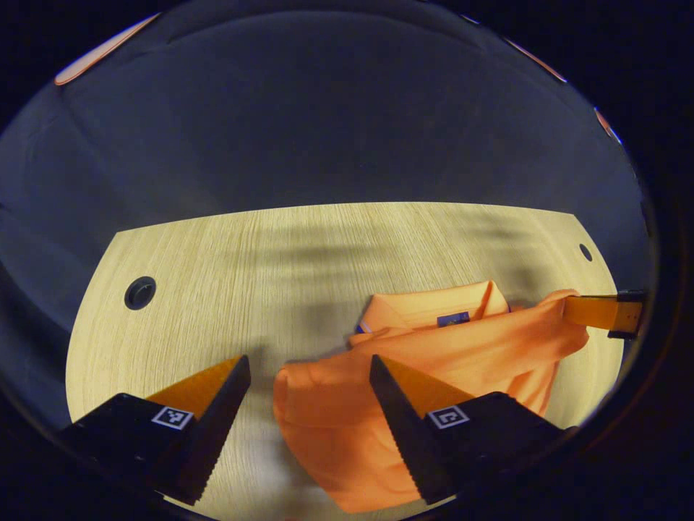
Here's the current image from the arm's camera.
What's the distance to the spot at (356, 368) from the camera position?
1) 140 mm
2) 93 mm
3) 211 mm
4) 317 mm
3
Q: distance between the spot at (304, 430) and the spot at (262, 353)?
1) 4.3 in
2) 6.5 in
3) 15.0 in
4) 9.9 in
1
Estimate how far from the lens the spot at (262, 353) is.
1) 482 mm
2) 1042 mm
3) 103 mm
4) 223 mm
4
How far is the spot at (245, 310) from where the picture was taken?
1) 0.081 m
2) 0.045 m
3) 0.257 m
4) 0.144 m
3
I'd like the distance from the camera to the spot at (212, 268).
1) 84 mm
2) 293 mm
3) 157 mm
2
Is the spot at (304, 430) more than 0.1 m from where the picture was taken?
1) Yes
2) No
1
